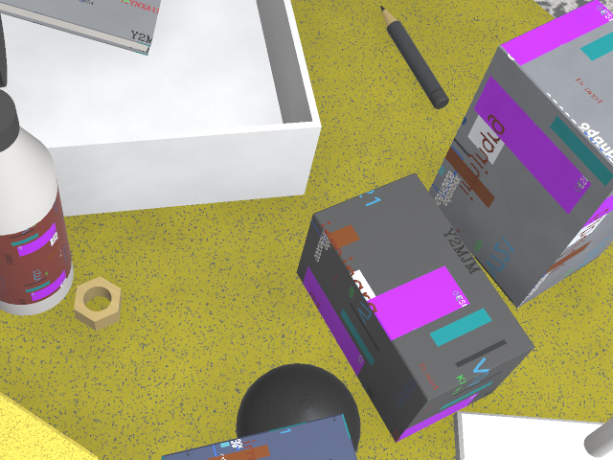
distance from camera to the bottle at x=7, y=203? [m] Format: JSON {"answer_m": 0.419}
Is the nut at x=91, y=292 at a shallower depth than the marker at x=415, y=61? Format: JSON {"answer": true}
Can you tell how far the box at x=409, y=305 is from the camera? [m] Format: JSON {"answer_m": 0.474}
How far into the scene is point x=501, y=181, counting from the camera? [m] Format: JSON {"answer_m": 0.521}
How far does the camera sit from point x=219, y=263? [m] Format: JSON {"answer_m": 0.554}
